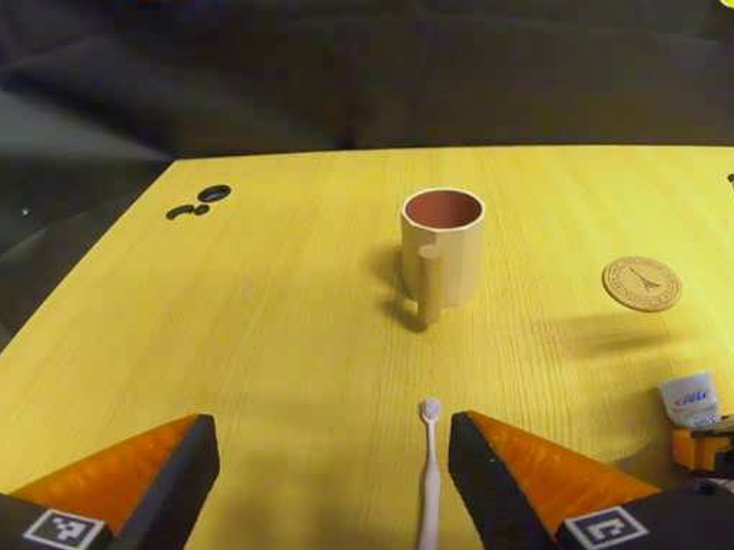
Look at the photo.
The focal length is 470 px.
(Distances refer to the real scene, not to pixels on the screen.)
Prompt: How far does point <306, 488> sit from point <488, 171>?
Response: approx 21.5 inches

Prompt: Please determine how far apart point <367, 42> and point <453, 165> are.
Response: They're about 9.7 inches apart.

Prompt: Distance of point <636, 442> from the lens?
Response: I'd estimate 11.8 inches.

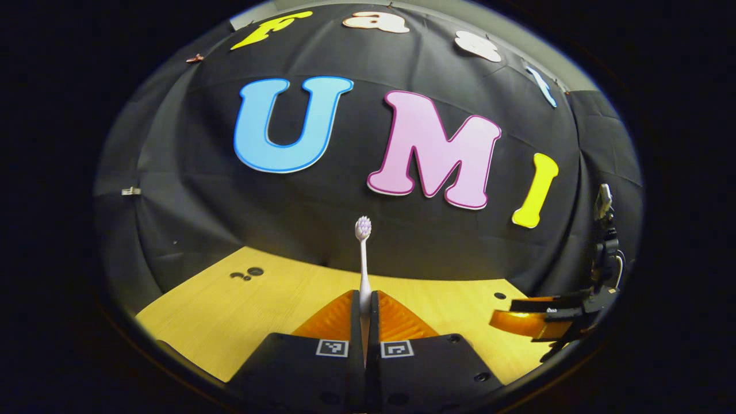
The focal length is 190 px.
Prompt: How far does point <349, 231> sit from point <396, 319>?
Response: approx 17.1 inches

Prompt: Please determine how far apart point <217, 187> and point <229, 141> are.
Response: They're about 6.7 inches apart.

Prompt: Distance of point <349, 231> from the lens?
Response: I'd estimate 20.3 inches.

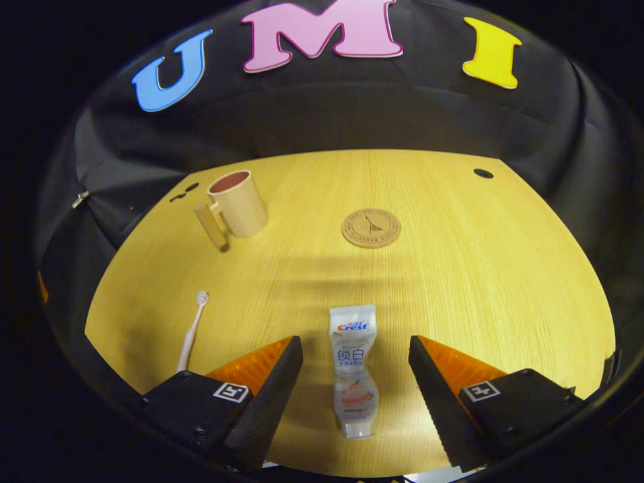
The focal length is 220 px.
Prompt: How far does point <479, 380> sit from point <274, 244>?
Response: approx 12.8 inches

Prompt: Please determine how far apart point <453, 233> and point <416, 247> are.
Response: They're about 2.9 inches apart.

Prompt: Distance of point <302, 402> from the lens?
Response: I'd estimate 6.3 inches.

